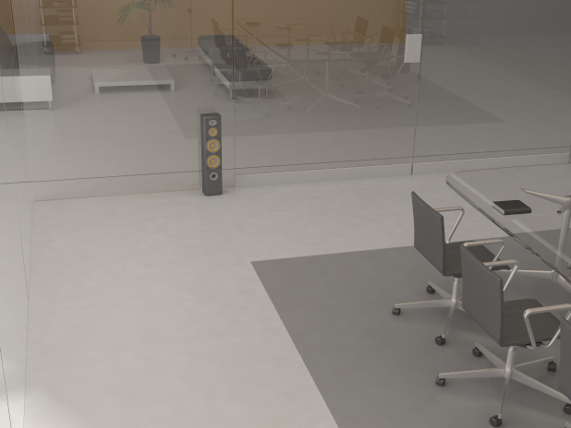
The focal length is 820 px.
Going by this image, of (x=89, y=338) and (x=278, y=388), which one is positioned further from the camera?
(x=89, y=338)

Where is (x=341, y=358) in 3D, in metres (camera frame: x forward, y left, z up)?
(4.70, -0.32, -0.83)

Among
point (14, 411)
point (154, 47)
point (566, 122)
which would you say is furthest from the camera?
point (566, 122)

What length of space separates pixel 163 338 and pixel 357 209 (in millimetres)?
2531

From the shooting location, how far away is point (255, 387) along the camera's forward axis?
442 cm

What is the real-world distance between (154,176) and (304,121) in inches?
55.2

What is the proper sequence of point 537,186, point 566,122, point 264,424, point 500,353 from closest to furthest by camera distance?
1. point 264,424
2. point 500,353
3. point 537,186
4. point 566,122

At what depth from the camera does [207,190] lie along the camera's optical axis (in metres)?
7.13

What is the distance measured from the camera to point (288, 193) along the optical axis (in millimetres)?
7256

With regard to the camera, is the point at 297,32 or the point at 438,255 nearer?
the point at 438,255

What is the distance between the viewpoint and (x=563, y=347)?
11.7 feet

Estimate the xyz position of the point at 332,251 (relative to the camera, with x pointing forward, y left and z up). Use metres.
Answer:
(6.11, -0.35, -0.28)

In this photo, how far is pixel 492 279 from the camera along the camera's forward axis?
3.95 m

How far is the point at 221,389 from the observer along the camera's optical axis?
4406 mm

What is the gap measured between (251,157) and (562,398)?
3.84 m

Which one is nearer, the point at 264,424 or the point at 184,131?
the point at 264,424

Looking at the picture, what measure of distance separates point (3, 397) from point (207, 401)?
4.14ft

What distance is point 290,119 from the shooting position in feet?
23.9

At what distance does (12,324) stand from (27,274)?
147 centimetres

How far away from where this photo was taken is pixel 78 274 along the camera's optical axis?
5688mm

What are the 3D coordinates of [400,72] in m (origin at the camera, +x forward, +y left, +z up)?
(7.38, -1.04, 1.28)

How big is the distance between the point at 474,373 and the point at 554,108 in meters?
4.31

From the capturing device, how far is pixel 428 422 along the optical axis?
4.14 m
